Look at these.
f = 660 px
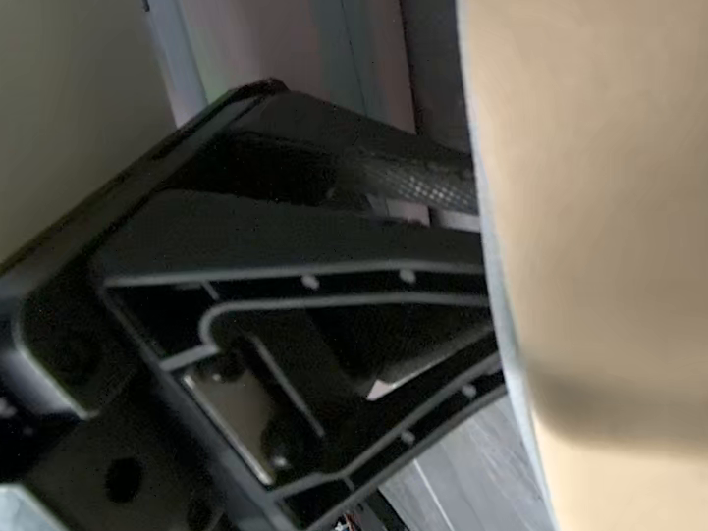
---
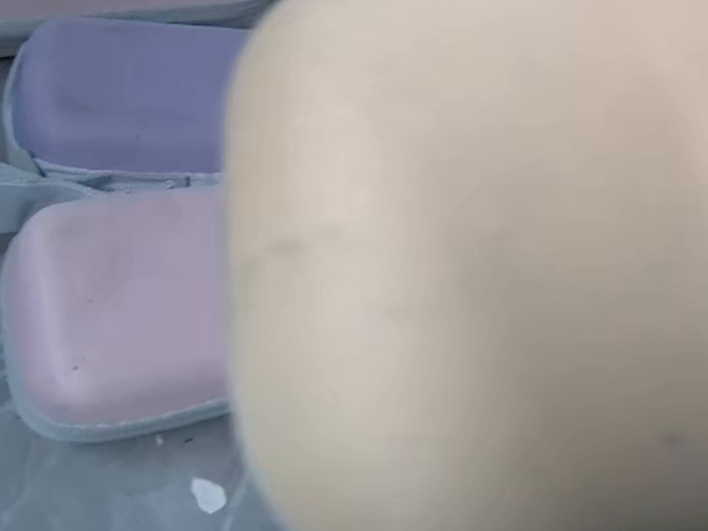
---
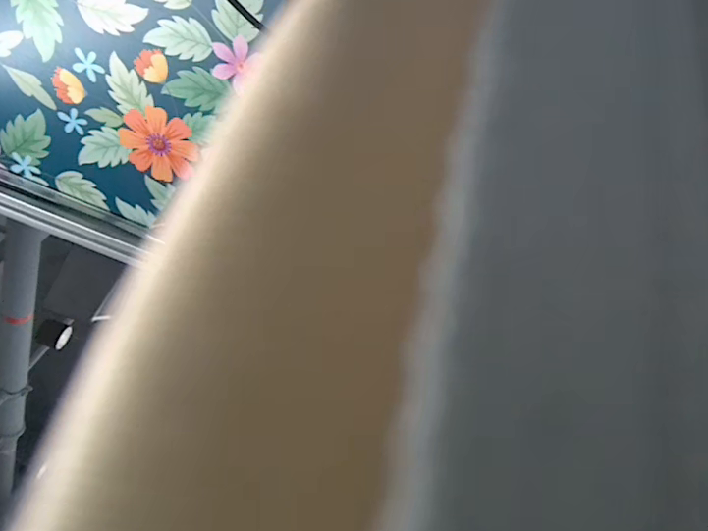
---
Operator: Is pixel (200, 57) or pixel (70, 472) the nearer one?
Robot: Pixel (70, 472).
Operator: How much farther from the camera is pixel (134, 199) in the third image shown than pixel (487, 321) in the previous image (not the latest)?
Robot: 0.835 meters.
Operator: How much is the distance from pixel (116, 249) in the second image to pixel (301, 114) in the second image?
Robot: 0.190 meters.
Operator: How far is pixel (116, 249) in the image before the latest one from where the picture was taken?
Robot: 0.256 meters.
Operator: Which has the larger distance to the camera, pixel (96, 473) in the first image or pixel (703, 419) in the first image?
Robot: Pixel (96, 473) in the first image.
